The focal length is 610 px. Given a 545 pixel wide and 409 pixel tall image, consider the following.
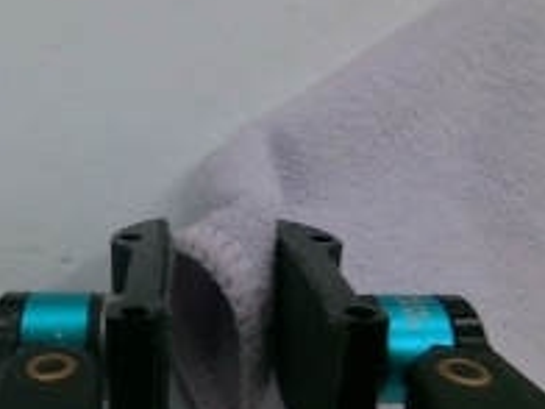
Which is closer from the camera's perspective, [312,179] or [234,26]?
[312,179]

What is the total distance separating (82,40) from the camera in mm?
139

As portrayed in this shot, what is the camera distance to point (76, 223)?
0.373 feet

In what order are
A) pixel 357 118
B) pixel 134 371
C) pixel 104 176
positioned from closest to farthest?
pixel 134 371 < pixel 104 176 < pixel 357 118

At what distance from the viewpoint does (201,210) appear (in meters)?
0.107

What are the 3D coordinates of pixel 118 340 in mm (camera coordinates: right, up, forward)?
(-18, -16, 69)

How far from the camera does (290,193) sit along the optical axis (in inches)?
5.08

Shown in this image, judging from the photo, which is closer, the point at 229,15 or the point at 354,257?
the point at 354,257

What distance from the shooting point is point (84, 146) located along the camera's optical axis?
12.4cm

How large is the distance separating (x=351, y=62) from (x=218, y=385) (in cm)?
9.3

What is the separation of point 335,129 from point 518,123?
59mm

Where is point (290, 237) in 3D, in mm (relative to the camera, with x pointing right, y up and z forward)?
(3, -5, 99)

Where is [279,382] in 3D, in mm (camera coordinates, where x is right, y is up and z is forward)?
(1, -28, 93)

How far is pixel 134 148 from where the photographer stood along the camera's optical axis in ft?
0.416

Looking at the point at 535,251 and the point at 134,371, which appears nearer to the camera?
the point at 134,371

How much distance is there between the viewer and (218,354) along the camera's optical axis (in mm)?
95

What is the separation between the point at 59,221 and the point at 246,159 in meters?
0.038

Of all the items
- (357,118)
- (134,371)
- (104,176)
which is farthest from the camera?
(357,118)

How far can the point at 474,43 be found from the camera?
182mm

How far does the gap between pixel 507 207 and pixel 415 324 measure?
72mm

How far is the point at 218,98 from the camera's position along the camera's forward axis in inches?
5.54

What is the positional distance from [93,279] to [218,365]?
0.100ft

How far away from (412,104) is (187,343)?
3.62 inches
